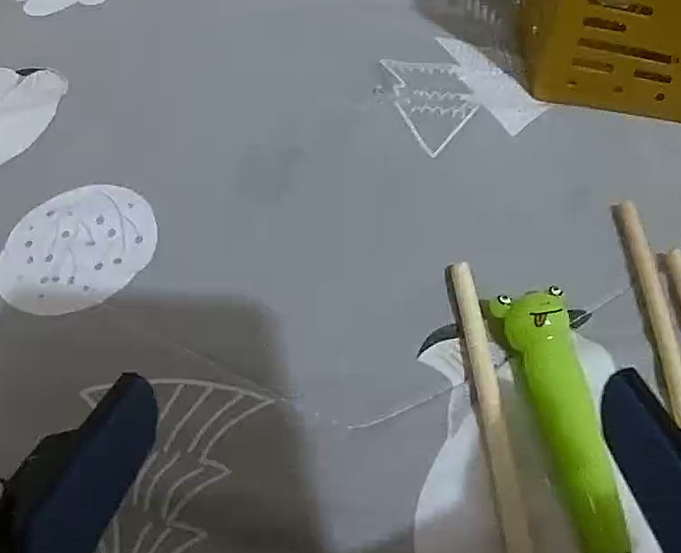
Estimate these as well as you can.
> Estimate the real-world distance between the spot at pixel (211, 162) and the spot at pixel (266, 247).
approximately 47 mm
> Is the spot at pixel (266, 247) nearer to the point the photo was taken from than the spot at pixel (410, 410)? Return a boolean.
false
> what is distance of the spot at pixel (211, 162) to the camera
approximately 198 mm
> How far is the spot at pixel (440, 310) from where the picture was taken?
approximately 160 mm
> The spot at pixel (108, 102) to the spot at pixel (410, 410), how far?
approximately 184 mm
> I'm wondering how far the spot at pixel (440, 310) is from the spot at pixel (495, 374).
approximately 25 mm
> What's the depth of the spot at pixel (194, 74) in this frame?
approximately 233 mm
